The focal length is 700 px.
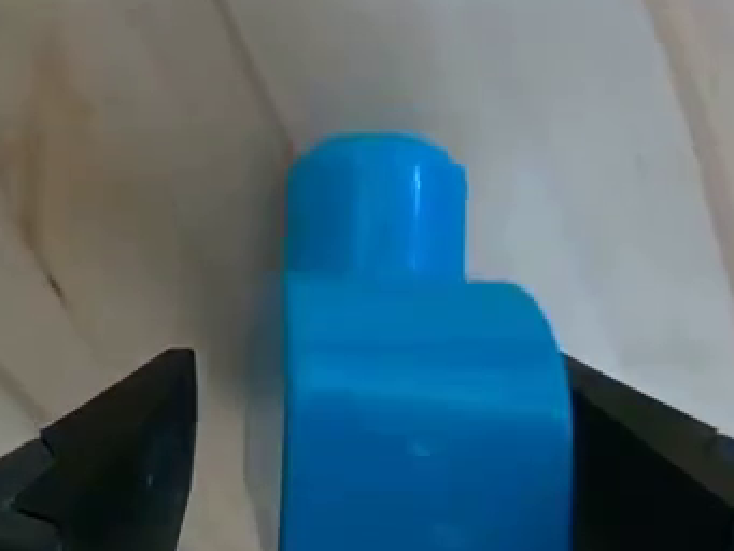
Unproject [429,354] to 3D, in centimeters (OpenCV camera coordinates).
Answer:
(0.7, 0.9, 8.0)

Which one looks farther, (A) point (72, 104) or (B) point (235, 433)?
(B) point (235, 433)

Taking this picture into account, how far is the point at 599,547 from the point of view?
8.6 centimetres

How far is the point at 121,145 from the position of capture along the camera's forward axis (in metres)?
0.108

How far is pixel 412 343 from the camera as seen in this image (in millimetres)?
81

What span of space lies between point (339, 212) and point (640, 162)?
6.1cm

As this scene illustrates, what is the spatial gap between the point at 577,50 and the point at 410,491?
2.99 inches

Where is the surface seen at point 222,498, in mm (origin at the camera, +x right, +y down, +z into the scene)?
(-32, 49, 153)

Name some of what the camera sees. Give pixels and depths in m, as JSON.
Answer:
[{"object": "small blue block", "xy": [416, 388], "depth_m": 0.076}]

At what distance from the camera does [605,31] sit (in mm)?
114

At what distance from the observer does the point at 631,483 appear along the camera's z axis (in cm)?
7.9

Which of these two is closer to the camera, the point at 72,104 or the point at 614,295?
the point at 72,104

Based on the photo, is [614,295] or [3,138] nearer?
[3,138]

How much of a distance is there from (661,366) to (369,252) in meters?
0.088

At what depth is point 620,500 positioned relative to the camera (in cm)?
8.1

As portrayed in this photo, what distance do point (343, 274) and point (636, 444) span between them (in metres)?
0.040

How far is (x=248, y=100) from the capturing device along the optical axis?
0.357ft

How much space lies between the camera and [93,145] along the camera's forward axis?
0.108 meters
